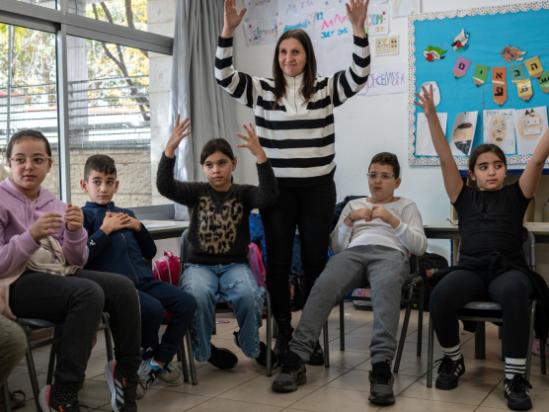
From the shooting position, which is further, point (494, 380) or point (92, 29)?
point (92, 29)

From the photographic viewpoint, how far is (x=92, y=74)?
143 inches

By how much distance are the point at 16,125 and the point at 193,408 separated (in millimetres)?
1924

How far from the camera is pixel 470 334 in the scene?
9.96ft

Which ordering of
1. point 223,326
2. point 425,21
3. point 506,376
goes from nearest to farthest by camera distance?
1. point 506,376
2. point 223,326
3. point 425,21

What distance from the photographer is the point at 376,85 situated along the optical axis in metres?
4.05

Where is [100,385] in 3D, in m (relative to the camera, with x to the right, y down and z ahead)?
(-0.69, 0.71, 2.32)

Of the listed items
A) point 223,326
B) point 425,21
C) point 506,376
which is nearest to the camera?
point 506,376

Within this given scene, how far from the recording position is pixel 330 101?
7.95 ft

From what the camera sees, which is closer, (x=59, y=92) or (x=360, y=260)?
(x=360, y=260)

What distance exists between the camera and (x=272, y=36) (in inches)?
173

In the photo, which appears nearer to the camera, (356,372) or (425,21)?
(356,372)

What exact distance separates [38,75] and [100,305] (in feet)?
6.40

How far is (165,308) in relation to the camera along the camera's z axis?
2.19 m

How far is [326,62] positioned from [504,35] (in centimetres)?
119

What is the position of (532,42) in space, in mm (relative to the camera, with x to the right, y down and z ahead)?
(1609, -1015, 3636)

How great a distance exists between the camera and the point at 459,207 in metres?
2.44

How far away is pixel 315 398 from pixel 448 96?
2473 mm

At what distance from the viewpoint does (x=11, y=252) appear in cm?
176

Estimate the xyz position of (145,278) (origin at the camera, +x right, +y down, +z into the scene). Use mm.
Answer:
(-501, 280, 2278)

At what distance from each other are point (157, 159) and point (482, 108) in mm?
2223

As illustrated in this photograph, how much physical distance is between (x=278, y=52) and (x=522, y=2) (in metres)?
2.09

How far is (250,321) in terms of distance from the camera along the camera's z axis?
2.26 meters
